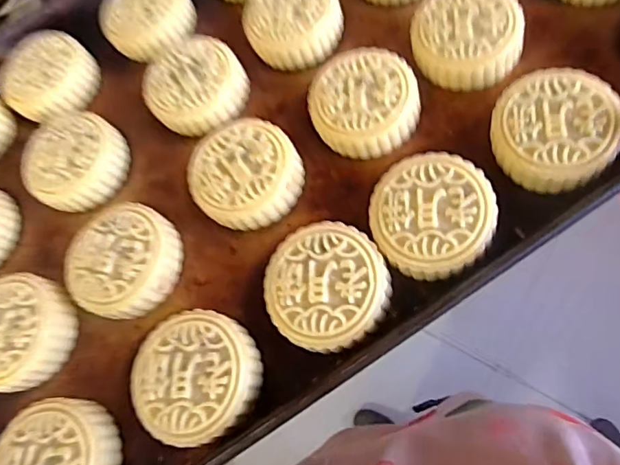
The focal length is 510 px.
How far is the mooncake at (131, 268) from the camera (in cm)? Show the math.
Endpoints: (64, 260), (183, 260)
Real size ≈ 7.8 cm
Apparent size = 183 - 64 = 119 px
Distance from the camera = focal length · real size / apparent size = 510 · 7.8 / 119 = 33.4 cm
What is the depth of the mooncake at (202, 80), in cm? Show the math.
Endpoints: (151, 113), (240, 61)
Real size ≈ 7.7 cm
Apparent size = √((240 - 151)² + (113 - 61)²) = 103 px
Distance from the camera = focal length · real size / apparent size = 510 · 7.7 / 103 = 38.1 cm
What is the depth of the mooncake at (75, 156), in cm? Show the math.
Endpoints: (20, 162), (130, 162)
Real size ≈ 8.2 cm
Apparent size = 130 - 20 = 110 px
Distance from the camera = focal length · real size / apparent size = 510 · 8.2 / 110 = 38.0 cm
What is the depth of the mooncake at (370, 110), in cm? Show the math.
Endpoints: (307, 104), (421, 104)
Real size ≈ 7.5 cm
Apparent size = 421 - 307 = 114 px
Distance from the camera = focal length · real size / apparent size = 510 · 7.5 / 114 = 33.6 cm
